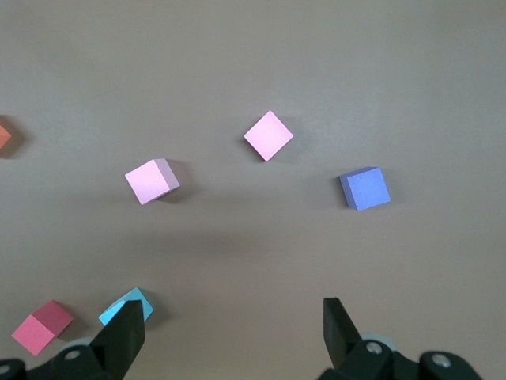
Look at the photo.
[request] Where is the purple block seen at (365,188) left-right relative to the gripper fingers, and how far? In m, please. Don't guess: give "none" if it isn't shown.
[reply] 0.200 meters to the right
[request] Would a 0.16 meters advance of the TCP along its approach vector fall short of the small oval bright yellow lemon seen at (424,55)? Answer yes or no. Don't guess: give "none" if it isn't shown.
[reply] none
